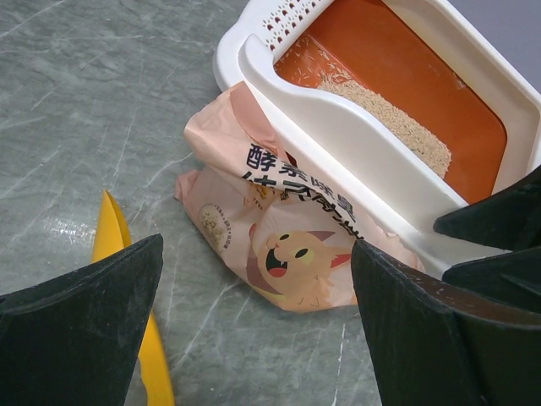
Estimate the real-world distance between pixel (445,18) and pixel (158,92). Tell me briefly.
Somewhere around 359 mm.
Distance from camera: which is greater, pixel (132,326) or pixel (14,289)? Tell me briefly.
It would be pixel (14,289).
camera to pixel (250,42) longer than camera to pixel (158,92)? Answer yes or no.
No.
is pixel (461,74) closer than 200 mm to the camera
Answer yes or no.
No.
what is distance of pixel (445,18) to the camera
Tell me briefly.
The depth is 396 mm.
